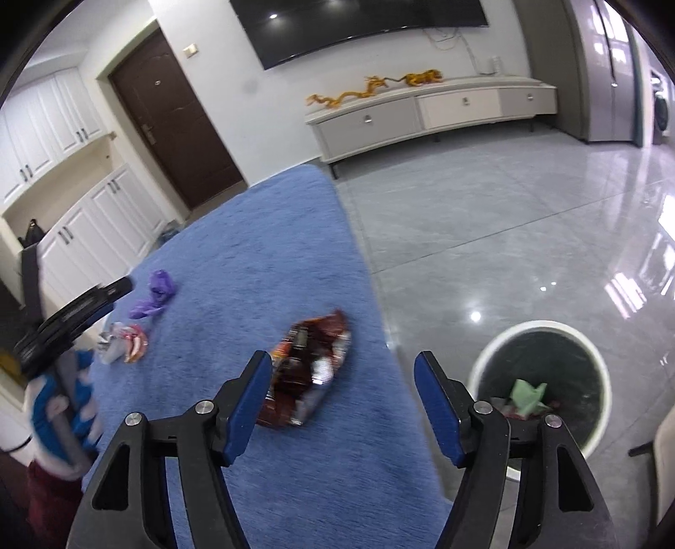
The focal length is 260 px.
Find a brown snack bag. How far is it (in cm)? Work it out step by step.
Location: (310, 372)
Edge pixels: (272, 351), (330, 385)
Apparent span = √((330 − 272)² + (385 − 351)²) = 67 px
Real span ≈ 4.3 cm
Distance from the camera = focal length × real span / apparent span = 260 × 4.3 / 67 = 16.7 cm
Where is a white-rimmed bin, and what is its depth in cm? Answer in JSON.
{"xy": [540, 380], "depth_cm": 37.0}
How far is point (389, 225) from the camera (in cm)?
102.6
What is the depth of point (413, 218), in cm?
100.8
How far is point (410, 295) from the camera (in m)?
0.774
